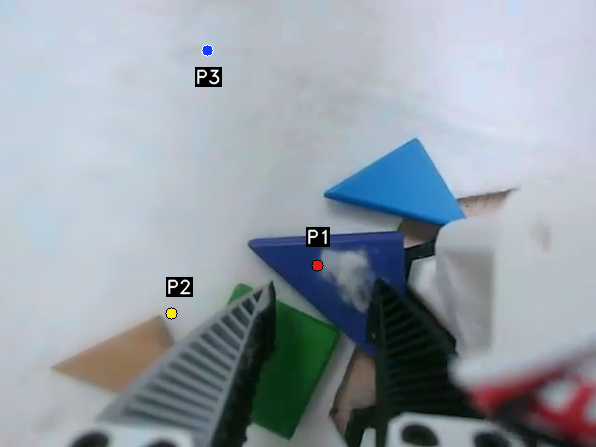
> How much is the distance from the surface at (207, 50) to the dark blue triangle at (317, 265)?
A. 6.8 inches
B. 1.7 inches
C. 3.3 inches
C.
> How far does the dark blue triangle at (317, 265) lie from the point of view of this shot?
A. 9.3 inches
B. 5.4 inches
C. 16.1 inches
B.
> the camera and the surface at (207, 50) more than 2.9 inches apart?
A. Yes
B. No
A.
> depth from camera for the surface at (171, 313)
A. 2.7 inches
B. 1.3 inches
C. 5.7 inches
C.
